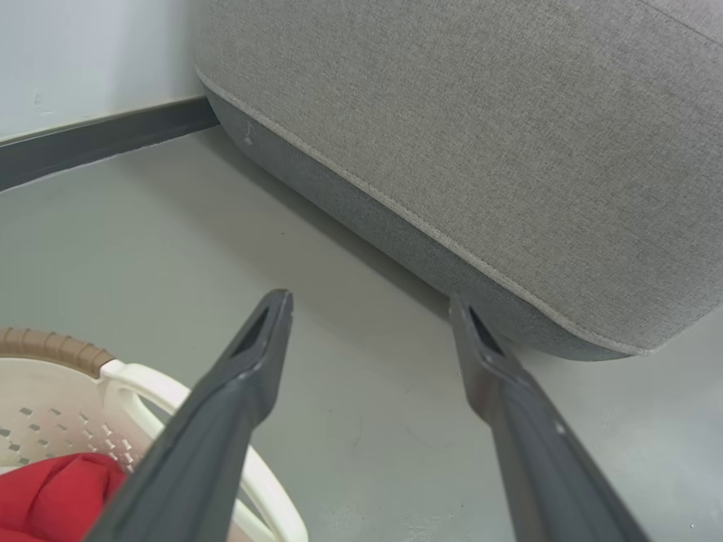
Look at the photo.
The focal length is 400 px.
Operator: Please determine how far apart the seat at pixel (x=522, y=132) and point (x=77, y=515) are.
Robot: approximately 0.342 meters
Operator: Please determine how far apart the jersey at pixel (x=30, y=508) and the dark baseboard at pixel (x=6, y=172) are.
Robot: approximately 0.355 meters
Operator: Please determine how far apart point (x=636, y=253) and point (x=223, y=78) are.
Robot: approximately 0.403 meters
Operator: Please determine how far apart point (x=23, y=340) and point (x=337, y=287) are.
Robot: approximately 0.306 meters
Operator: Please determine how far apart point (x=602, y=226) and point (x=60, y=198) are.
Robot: approximately 0.500 meters
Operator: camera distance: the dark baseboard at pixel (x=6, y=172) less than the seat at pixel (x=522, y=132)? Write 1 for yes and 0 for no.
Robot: 0
